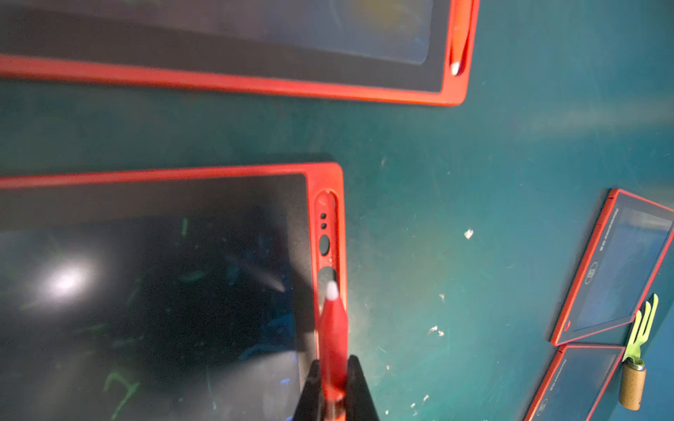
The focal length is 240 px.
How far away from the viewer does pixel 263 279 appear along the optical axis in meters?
0.088

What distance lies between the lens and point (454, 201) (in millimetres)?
122

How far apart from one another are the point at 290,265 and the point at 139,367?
2.27 inches

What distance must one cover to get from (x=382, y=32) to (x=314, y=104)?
34mm

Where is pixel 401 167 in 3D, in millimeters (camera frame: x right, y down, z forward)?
(30, -25, 103)

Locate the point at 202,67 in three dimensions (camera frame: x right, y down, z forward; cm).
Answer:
(-3.6, -4.2, 6.5)

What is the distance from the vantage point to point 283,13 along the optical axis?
7.0cm

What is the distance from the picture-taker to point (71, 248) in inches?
2.51

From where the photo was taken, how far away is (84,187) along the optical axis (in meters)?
0.062

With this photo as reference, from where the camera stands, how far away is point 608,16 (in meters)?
0.135

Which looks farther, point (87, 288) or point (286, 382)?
point (286, 382)

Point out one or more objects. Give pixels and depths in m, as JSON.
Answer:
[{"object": "writing tablet", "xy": [146, 204], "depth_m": 0.068}, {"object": "red stylus", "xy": [334, 328], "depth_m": 0.081}]

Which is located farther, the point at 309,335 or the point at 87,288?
the point at 309,335

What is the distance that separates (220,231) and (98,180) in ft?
0.106

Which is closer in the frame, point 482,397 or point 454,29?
point 454,29

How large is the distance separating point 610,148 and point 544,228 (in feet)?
0.264

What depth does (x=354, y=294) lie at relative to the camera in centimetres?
11.1

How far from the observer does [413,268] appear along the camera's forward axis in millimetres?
122
